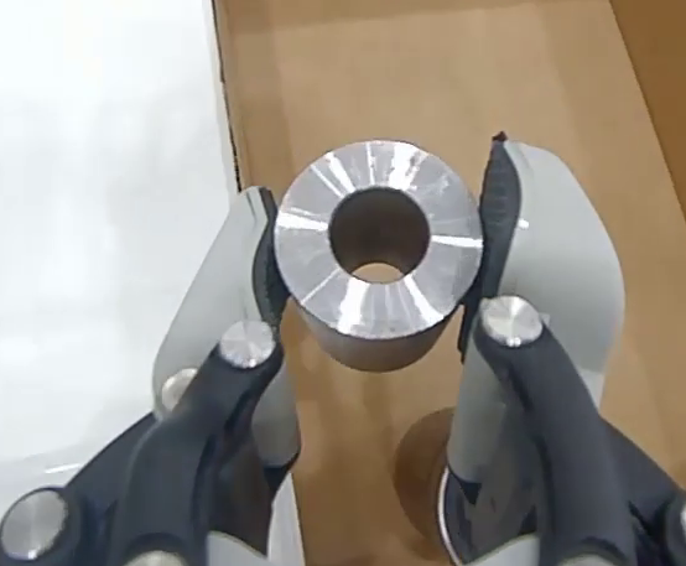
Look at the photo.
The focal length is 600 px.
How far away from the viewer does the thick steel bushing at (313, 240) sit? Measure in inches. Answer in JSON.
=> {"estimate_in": 4.4}
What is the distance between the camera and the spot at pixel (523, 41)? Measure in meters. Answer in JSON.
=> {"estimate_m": 0.276}
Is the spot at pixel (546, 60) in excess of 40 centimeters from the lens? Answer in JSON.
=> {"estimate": false}
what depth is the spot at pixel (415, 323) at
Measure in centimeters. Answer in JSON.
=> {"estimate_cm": 10.8}
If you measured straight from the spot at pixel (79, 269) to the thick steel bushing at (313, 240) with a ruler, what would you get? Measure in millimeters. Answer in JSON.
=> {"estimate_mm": 173}
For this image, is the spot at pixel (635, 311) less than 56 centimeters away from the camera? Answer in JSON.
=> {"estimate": true}
